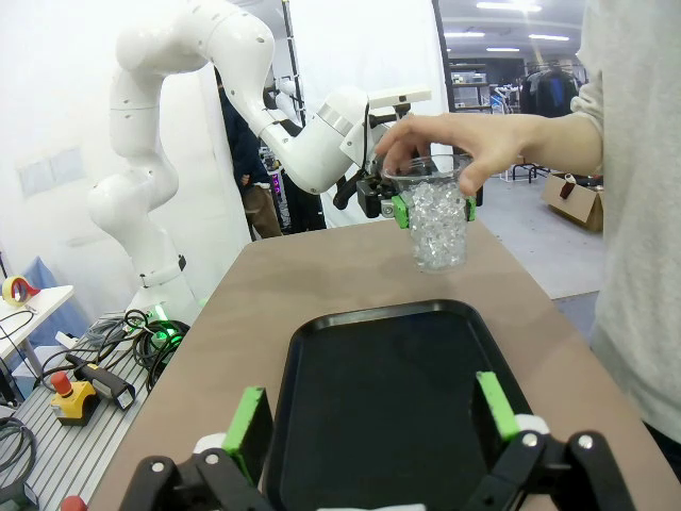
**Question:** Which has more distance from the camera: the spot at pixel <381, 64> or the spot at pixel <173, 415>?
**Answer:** The spot at pixel <381, 64>

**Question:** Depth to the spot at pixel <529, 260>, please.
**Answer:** Approx. 2.48 m

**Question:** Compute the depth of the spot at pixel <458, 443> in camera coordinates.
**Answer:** Approx. 0.32 m

